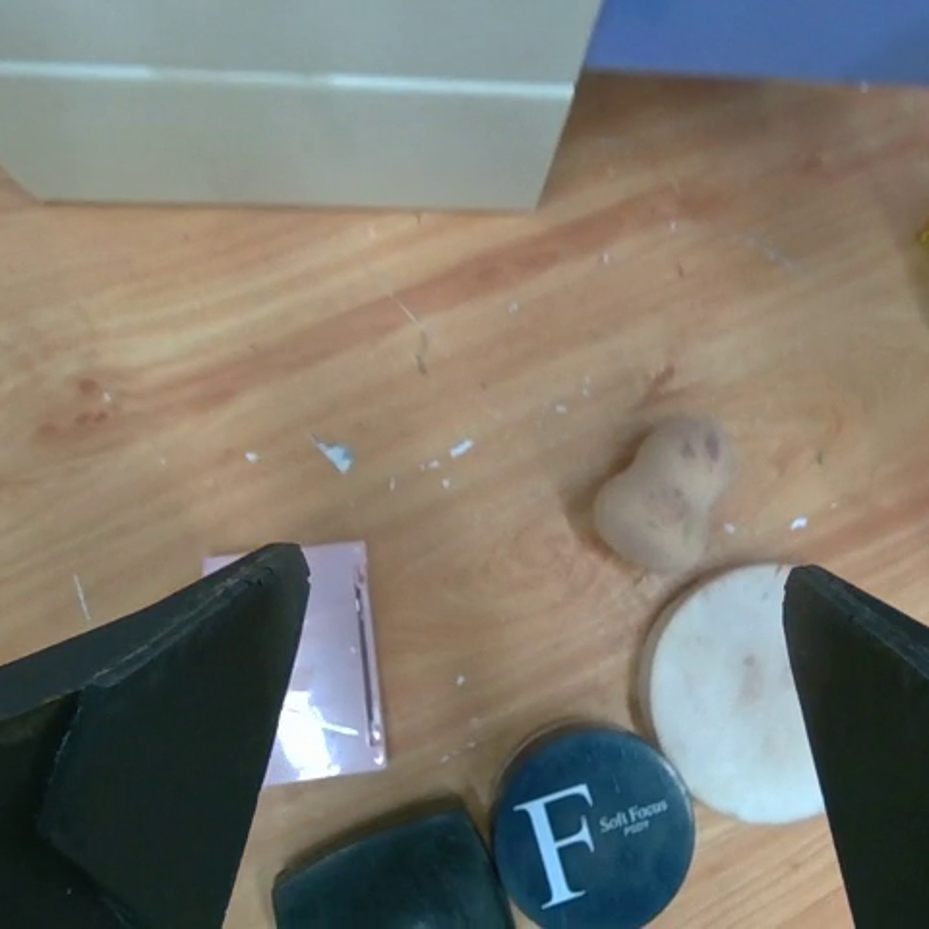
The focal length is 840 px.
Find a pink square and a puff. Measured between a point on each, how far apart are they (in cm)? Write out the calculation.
Pink square: at (328, 659), depth: about 26.5 cm
Puff: at (730, 693), depth: about 28.1 cm
Difference across the image: about 13.2 cm
Depth difference = 28.1 - 26.5 = 1.6 cm
Total distance = sqrt(difference across the image^2 + depth difference^2) = sqrt(13.2^2 + 1.6^2) = 13.3 cm
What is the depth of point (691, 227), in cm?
31.4
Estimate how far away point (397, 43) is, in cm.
20.3
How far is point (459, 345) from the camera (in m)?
0.29
